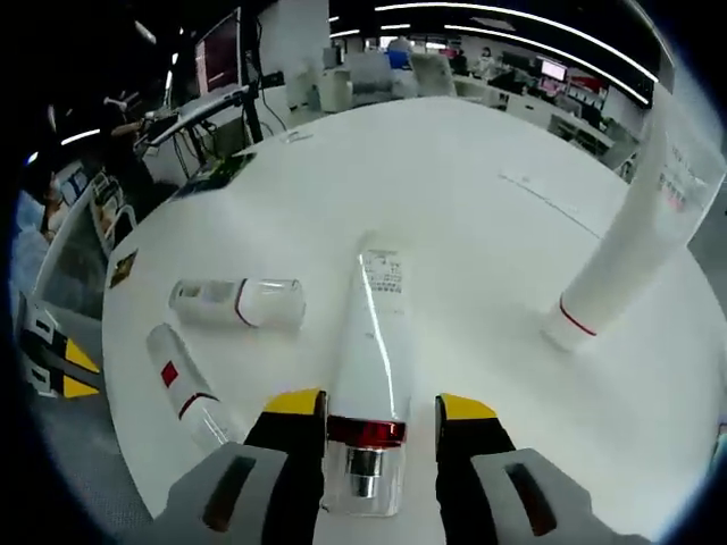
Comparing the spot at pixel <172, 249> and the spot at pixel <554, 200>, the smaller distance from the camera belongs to the spot at pixel <172, 249>.
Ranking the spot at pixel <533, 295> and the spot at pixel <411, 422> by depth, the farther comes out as the spot at pixel <533, 295>.
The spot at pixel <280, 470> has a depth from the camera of 4.6 centimeters.
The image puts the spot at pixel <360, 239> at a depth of 21.2 centimeters.
